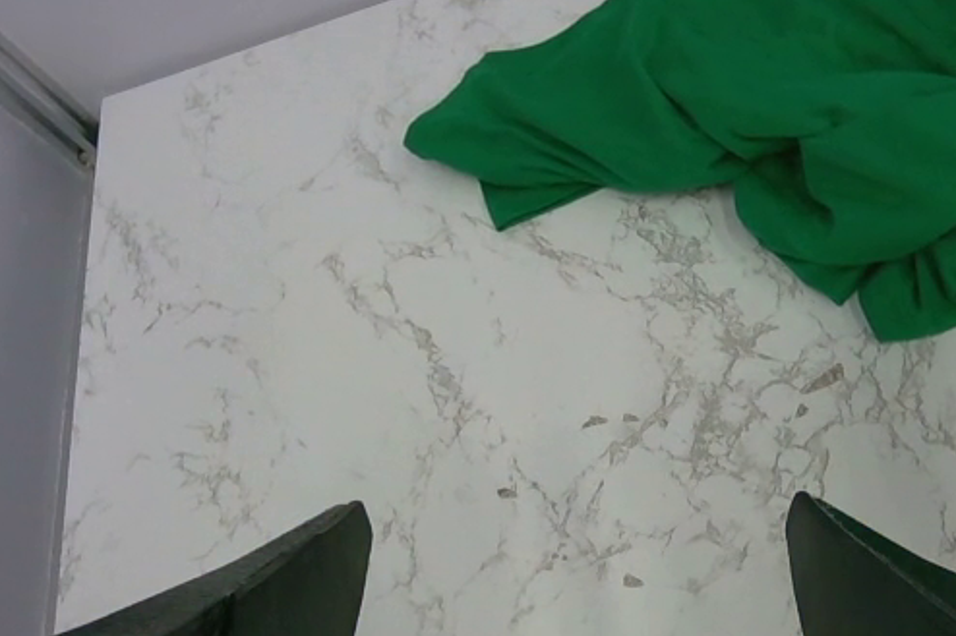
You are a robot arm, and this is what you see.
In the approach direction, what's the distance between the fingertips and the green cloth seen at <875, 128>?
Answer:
about 27.3 centimetres
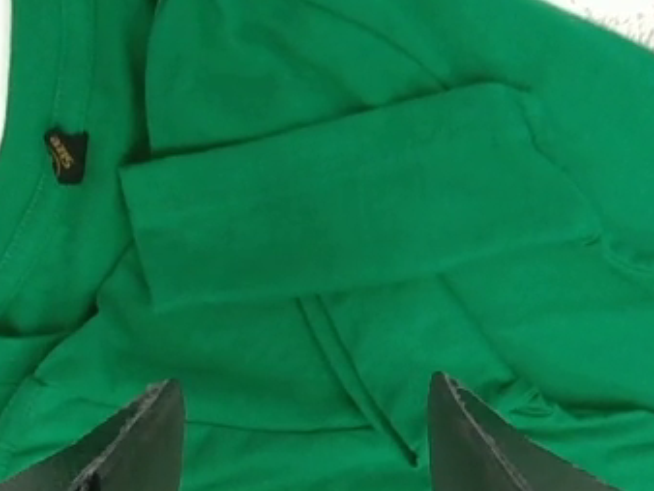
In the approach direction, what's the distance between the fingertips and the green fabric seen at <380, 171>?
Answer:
about 14.3 centimetres
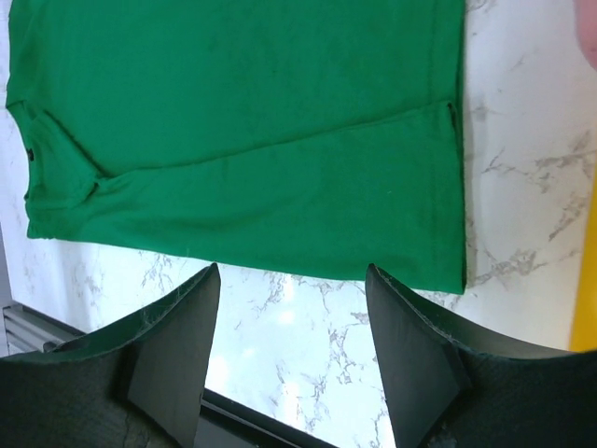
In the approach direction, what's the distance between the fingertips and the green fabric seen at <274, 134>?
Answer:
about 14.8 centimetres
